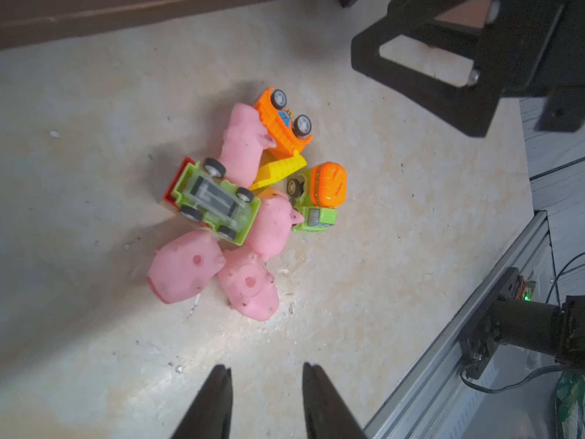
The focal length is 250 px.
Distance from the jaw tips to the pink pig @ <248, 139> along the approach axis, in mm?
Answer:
87 mm.
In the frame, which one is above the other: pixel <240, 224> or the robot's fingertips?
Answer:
Pixel <240, 224>.
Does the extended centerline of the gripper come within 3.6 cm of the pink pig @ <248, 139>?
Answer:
Nope.
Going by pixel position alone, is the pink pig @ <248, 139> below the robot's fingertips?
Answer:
Nope.
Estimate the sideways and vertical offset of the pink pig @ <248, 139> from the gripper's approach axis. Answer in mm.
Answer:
5 mm to the left, 66 mm up.
